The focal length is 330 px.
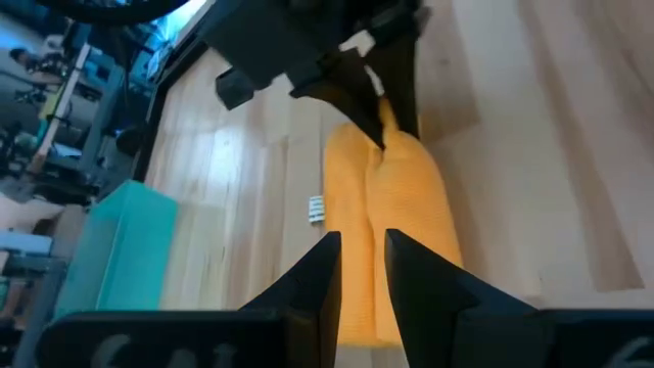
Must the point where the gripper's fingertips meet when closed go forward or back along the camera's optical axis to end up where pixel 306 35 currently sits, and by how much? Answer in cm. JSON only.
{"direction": "forward", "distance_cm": 2.9}

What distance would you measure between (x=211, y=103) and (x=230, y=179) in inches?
7.00

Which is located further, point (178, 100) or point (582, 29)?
point (178, 100)

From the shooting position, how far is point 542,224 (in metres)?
0.161

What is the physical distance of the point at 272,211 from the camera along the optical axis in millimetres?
312

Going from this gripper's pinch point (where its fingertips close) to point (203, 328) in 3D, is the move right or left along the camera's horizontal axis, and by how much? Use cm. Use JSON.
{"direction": "left", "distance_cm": 2.4}

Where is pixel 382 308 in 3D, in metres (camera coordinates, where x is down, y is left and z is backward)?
(0.058, -0.025, -0.158)

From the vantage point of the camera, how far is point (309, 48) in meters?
0.143

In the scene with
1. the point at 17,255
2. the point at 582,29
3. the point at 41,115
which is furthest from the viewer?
the point at 41,115

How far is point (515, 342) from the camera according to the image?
41mm

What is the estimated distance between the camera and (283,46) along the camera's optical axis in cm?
14.2

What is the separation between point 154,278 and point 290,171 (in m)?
0.240

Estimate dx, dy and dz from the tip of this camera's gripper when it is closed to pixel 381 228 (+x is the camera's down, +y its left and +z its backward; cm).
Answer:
(0.2, -1.6, -6.1)

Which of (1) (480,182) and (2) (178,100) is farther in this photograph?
(2) (178,100)

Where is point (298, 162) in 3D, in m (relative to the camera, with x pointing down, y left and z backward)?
(-0.024, 0.029, -0.309)

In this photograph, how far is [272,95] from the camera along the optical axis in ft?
1.254

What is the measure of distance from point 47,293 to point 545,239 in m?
3.186

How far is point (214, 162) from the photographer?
16.90 inches

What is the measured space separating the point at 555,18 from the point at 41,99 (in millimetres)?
3815

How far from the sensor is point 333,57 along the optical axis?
0.187m

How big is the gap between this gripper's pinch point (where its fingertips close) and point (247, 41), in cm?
9.8

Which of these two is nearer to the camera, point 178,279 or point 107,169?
point 178,279

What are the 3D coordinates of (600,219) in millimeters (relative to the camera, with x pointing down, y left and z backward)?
(14, -122, -147)

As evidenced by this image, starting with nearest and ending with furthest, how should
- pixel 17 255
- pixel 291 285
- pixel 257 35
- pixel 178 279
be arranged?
pixel 291 285 → pixel 257 35 → pixel 178 279 → pixel 17 255

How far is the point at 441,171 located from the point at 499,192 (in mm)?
38

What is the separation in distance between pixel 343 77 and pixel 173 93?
575 millimetres

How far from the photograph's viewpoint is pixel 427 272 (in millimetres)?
73
